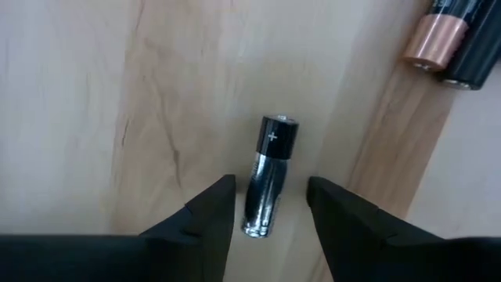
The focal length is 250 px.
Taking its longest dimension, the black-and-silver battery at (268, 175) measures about 0.05 meters.
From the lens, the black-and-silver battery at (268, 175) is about 0.10 meters away.
